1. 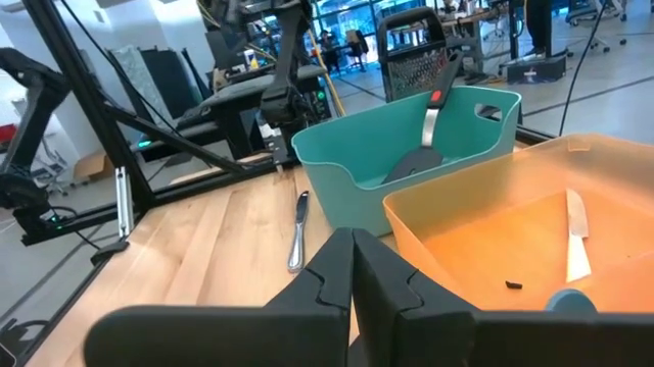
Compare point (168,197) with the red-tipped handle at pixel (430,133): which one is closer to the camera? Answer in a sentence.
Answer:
The red-tipped handle at pixel (430,133) is the nearer one.
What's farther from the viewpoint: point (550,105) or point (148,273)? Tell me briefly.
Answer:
point (550,105)
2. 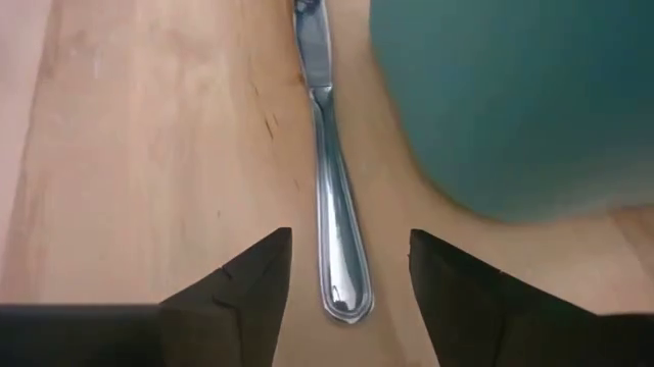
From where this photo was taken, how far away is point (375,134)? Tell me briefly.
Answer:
16.8 centimetres or so.
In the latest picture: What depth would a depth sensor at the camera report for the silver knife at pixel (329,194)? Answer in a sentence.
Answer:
I'd say 14.7 centimetres.
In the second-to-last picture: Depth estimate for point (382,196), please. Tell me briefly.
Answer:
About 37.3 centimetres from the camera.
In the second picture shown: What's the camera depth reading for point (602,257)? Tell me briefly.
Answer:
About 14.5 centimetres from the camera.
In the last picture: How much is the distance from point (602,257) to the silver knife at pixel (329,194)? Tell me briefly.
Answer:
Somewhere around 12.4 centimetres.
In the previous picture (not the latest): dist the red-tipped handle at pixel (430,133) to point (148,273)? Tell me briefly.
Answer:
46.9 centimetres
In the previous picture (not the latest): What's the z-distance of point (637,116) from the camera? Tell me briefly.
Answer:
Estimated at 237.9 centimetres.
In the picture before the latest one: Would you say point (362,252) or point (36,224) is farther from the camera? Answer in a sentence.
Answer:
Point (36,224) is deeper.
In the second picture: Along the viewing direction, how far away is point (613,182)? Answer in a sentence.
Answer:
The depth is 10.8 centimetres.
